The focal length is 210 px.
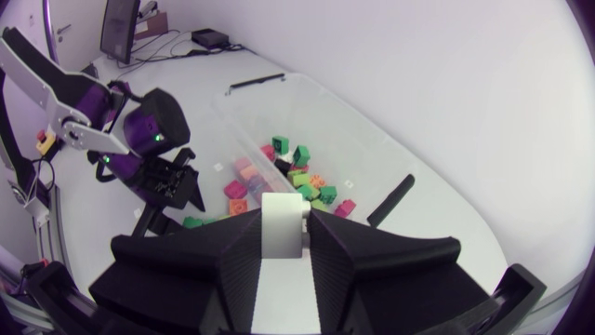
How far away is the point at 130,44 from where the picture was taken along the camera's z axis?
0.577m

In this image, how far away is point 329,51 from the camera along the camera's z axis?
0.633 m

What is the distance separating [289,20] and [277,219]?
0.794m

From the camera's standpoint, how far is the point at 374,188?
34.2cm

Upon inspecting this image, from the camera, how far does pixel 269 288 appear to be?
28.3 cm

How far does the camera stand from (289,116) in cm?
44.6

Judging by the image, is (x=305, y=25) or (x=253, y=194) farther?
(x=305, y=25)

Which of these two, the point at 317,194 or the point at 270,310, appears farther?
the point at 317,194

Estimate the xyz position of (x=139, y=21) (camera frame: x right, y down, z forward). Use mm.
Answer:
(-912, -826, 850)

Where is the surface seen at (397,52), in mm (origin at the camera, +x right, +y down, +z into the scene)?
(298, -286, 475)

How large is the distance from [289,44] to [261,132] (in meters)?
0.494

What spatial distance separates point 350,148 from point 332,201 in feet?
0.365

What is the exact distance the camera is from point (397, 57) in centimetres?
48.3

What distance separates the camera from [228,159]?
0.446m

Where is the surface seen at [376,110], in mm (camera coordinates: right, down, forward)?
(275, -146, 611)

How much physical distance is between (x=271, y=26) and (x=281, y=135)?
55.8cm

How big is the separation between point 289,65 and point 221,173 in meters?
0.558

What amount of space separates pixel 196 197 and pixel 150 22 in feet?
7.071

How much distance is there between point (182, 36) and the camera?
40.47 inches

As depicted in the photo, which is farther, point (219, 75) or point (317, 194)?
point (219, 75)

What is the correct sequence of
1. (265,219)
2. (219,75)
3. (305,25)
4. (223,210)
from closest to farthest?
(265,219)
(223,210)
(305,25)
(219,75)

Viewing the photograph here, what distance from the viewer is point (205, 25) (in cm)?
109.2

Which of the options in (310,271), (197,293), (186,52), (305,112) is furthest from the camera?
(186,52)
